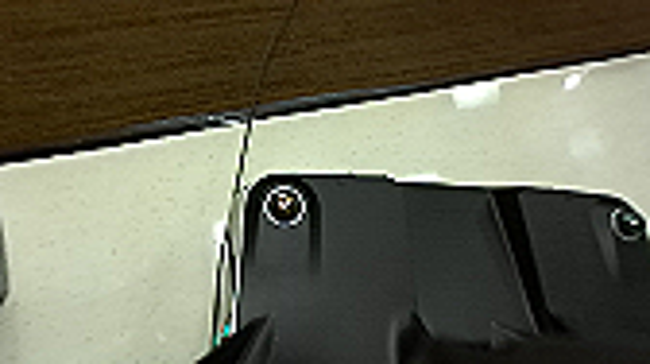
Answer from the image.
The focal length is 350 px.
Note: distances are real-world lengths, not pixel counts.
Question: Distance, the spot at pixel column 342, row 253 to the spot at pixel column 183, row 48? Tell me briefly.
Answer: Straight line: 62.2 cm.

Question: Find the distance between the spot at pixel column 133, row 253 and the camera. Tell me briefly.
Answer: Roughly 65.8 cm.

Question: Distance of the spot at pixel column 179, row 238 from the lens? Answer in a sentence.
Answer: I'd say 67.9 cm.

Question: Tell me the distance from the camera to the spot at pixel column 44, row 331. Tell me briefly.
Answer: 60.5 cm, roughly.

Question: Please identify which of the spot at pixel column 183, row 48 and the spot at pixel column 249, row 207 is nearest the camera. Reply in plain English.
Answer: The spot at pixel column 249, row 207, by the look of it.

